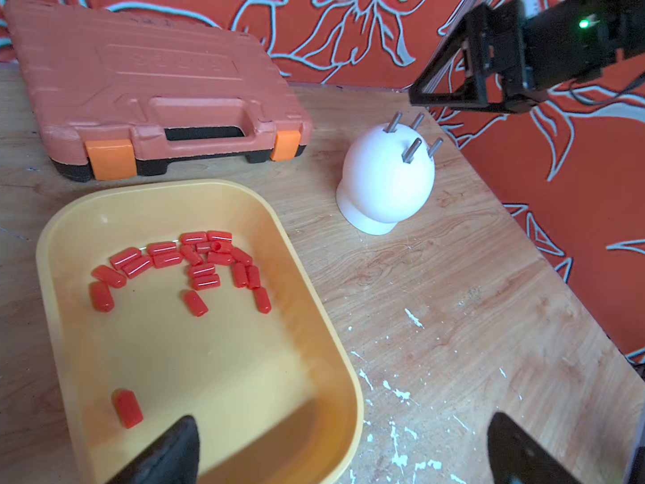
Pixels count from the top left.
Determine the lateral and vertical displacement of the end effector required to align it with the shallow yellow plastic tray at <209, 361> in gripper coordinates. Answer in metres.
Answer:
left by 0.113 metres, then down by 0.102 metres
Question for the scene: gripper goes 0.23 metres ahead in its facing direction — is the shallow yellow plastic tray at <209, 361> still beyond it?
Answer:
no
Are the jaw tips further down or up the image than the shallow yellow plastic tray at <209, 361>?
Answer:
down
